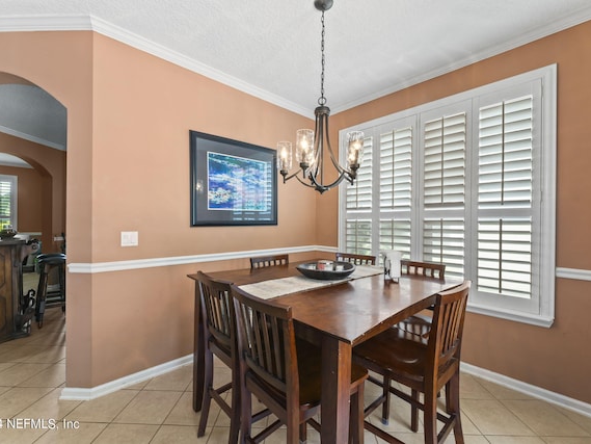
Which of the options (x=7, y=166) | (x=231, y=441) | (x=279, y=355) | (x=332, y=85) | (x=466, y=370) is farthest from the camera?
(x=7, y=166)

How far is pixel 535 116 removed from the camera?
2016mm

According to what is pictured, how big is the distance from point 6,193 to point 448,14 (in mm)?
8860

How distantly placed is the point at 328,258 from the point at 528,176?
2199mm

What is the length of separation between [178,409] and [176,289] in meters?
0.92

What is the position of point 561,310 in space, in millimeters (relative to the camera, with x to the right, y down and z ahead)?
(1931, 642, 1923)

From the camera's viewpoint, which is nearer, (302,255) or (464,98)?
(464,98)

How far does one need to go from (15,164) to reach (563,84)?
9.49 m

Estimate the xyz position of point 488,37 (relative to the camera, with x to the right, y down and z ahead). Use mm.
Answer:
(1539, -1463, 2114)

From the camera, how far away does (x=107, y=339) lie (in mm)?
2042

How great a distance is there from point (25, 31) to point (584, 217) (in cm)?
421

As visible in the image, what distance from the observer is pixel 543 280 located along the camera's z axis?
1.97 m

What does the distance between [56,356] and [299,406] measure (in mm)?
2717

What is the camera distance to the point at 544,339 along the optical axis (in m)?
1.98

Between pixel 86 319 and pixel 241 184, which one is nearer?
pixel 86 319

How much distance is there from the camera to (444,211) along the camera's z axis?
248 cm

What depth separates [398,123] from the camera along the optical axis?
111 inches

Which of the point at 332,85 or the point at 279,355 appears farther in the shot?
the point at 332,85

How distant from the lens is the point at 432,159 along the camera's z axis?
2.54 meters

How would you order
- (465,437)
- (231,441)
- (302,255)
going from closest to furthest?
1. (231,441)
2. (465,437)
3. (302,255)

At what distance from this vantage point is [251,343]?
1.24m

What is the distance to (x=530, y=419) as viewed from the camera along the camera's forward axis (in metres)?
1.77

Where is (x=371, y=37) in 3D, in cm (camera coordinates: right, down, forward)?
(60, -146, 212)
